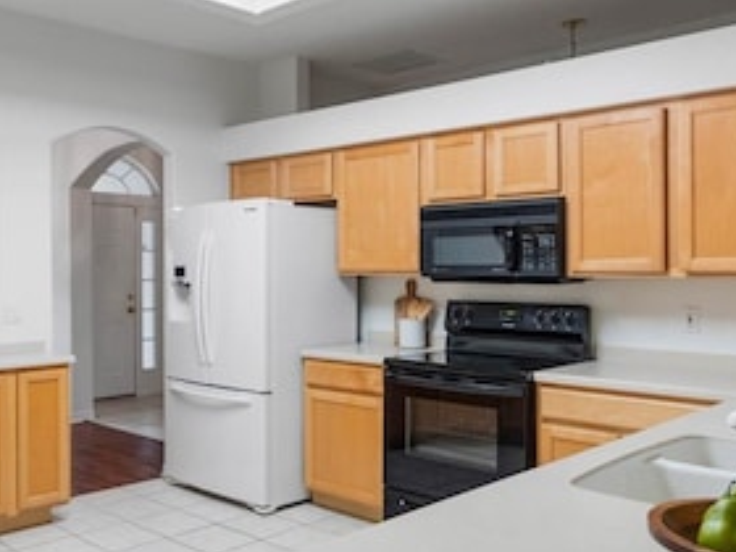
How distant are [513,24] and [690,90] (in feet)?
4.22

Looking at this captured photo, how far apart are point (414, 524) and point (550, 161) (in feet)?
9.01

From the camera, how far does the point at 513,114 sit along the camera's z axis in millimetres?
3967

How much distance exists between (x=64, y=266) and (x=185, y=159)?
5.90ft

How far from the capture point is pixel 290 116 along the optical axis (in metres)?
4.75

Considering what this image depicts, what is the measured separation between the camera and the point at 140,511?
4.07 metres

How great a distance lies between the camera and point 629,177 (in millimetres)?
3722

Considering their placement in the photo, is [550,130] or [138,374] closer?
[550,130]

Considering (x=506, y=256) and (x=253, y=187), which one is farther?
(x=253, y=187)

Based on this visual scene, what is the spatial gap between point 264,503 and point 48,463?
3.86ft

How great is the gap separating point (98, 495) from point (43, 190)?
1811 millimetres

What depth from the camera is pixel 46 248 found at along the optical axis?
13.2 ft

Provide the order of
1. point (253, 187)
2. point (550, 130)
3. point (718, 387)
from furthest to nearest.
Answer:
point (253, 187) → point (550, 130) → point (718, 387)

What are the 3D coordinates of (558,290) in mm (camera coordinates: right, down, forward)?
(926, 72, 4243)

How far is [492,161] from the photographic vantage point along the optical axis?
406 cm

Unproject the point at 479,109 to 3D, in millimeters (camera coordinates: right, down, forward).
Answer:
(521, -841, 4056)

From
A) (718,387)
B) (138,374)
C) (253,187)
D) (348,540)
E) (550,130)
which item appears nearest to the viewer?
(348,540)

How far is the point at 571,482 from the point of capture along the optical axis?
1.78m

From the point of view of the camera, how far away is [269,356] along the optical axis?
4.18 metres

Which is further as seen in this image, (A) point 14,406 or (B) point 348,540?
(A) point 14,406

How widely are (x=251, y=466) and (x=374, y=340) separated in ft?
3.77

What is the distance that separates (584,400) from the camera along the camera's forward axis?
347 centimetres

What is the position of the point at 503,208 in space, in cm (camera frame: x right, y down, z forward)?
(62, -33, 400)
